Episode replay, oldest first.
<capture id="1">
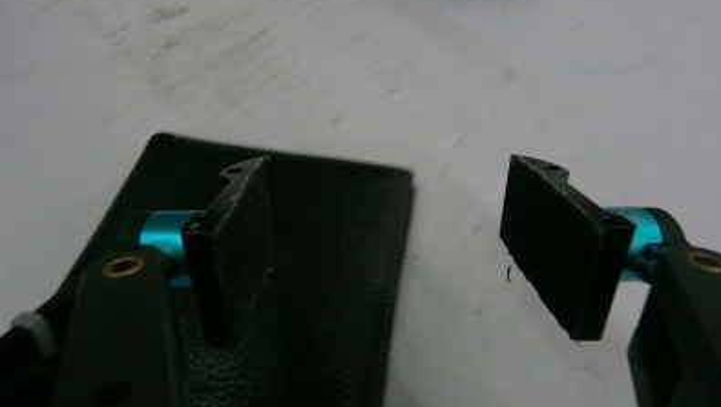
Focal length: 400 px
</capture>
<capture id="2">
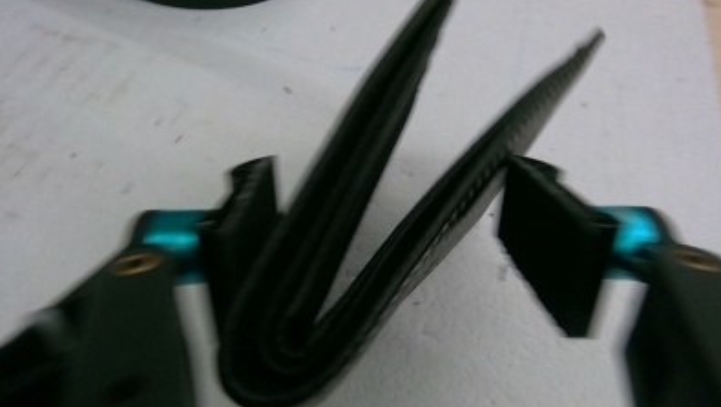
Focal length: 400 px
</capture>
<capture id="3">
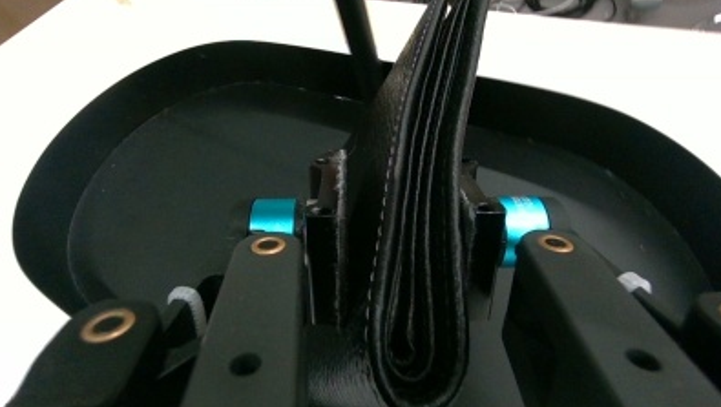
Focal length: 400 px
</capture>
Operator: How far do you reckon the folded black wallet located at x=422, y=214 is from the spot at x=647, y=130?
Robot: 91 mm
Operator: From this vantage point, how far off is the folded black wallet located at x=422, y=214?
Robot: 92 mm
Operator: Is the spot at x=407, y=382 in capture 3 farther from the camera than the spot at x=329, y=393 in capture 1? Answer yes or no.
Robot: no
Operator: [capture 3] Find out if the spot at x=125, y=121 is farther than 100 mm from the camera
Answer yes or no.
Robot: yes
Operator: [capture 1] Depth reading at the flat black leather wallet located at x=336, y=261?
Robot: 146 mm
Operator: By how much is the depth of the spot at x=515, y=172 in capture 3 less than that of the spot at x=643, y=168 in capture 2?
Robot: 43 mm
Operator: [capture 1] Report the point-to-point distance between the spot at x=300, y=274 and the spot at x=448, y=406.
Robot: 65 mm
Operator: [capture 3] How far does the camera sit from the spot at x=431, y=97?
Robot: 97 mm
